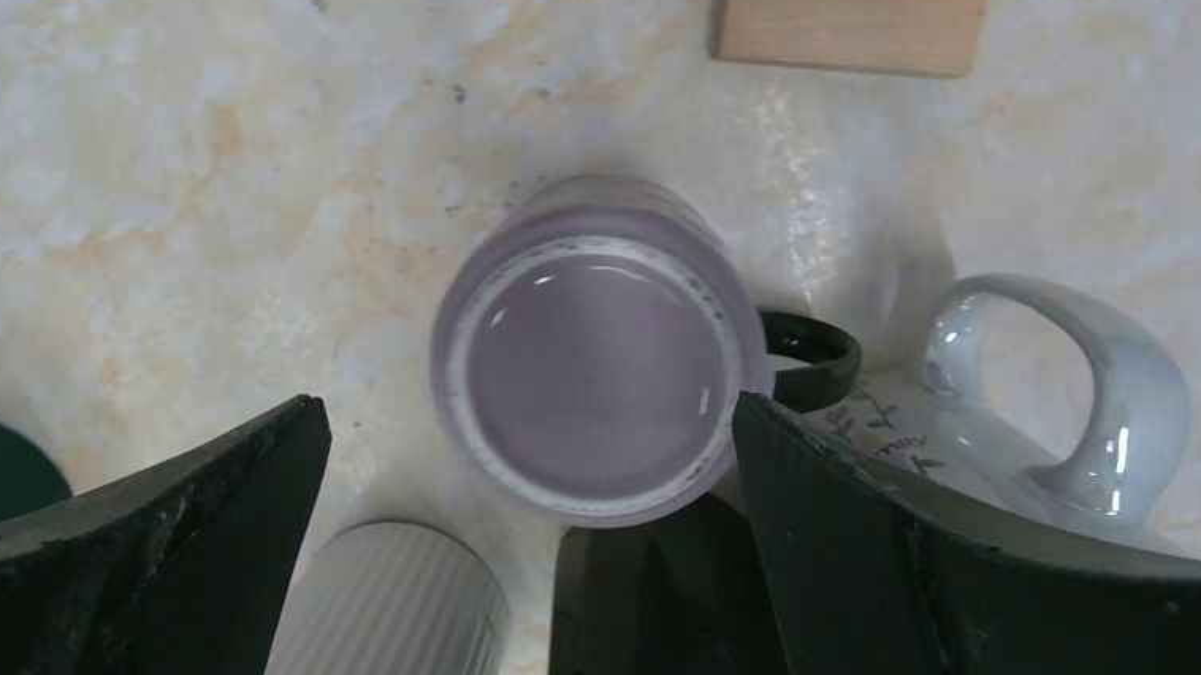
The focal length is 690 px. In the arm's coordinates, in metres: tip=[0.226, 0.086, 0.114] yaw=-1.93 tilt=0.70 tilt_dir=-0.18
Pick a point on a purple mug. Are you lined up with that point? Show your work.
Purple mug: at (588, 355)
Spot straight below the gripper: (540, 384)
Gap right in the image: about 0.012 m
Gap up in the image: about 0.008 m
Image right, in the arm's axes = (cos(yaw), sin(yaw)) = (cos(-1.93), sin(-1.93)) = (-0.352, -0.936)
Image up, in the arm's axes = (-sin(yaw), cos(yaw)) = (0.936, -0.352)
Move = gap right * image right + gap up * image up = 0.012 * (-0.352, -0.936) + 0.008 * (0.936, -0.352) = (0.003, -0.014) m
Goal = tip + move = (0.226, 0.086) + (0.003, -0.014) = (0.229, 0.072) m
Distance to move = sqrt(0.003^2 + (-0.014)^2) = 0.014 m
Lined up (within 0.02 m)? 0.014 < 0.02, so yes
